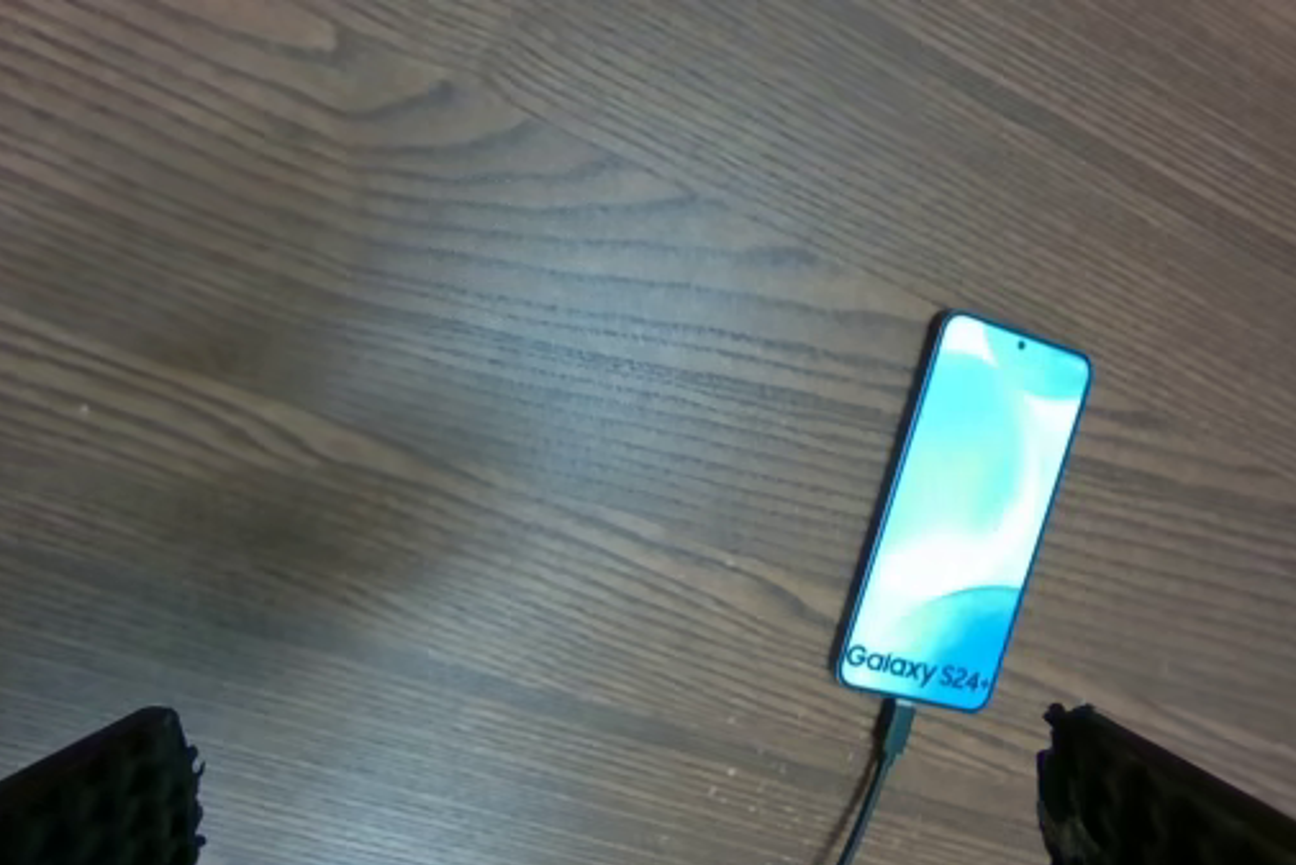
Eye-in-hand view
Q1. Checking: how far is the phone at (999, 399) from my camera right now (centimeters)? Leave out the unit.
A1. 33.6

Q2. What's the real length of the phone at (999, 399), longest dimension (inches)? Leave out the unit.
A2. 6.1

